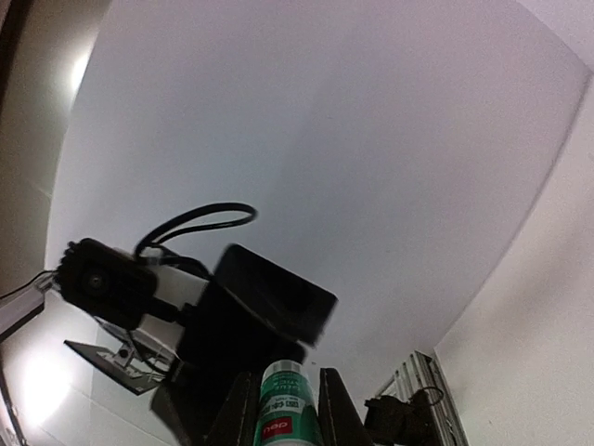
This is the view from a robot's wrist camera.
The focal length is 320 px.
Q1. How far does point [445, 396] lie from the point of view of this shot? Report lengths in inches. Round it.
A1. Roughly 20 inches

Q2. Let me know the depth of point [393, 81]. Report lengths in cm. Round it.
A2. Roughly 49 centimetres

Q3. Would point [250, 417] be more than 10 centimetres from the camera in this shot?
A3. No

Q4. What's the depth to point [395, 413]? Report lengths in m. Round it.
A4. Roughly 0.46 metres

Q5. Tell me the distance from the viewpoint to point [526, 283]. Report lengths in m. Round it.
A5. Roughly 0.45 metres

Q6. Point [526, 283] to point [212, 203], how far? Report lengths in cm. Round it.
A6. Roughly 60 centimetres

